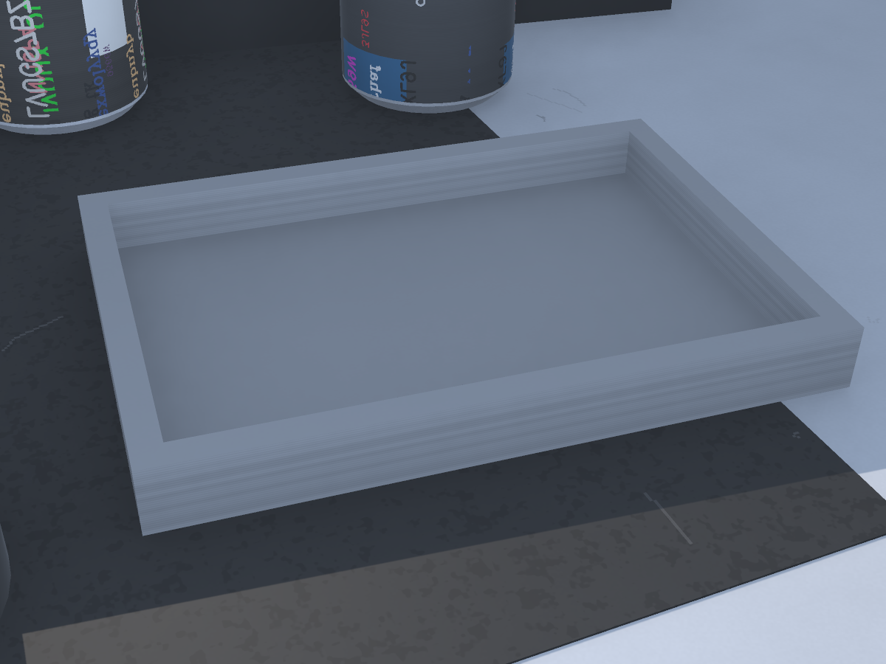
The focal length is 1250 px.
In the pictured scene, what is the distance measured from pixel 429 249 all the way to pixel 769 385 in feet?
0.29

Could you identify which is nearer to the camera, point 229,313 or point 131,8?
point 229,313

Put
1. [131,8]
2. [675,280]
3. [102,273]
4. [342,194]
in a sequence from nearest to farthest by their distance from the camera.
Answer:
[102,273]
[675,280]
[342,194]
[131,8]

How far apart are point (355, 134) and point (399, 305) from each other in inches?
3.75

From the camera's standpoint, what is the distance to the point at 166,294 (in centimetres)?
28.6

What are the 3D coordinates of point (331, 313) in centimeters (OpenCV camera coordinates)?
(-2.5, -0.4, 28.1)

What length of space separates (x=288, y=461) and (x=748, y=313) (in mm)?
115

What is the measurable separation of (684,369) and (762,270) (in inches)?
1.79

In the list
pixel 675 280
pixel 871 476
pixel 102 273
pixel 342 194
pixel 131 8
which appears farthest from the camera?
pixel 131 8

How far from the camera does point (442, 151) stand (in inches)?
12.61

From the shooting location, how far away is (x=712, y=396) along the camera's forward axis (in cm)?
25.4

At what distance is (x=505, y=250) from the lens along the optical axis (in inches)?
11.98

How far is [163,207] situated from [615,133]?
11.9 centimetres

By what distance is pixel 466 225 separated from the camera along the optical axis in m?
0.31

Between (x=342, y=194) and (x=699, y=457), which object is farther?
(x=342, y=194)

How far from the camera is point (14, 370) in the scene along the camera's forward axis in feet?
0.87

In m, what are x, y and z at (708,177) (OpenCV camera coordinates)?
(0.073, -0.043, 0.345)

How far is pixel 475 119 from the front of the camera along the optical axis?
1.221 feet

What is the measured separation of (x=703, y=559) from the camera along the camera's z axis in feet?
0.73

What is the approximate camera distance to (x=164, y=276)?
0.960ft

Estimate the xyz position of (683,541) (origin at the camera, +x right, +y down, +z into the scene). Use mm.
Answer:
(44, 38, 227)

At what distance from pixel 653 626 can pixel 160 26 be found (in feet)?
0.89
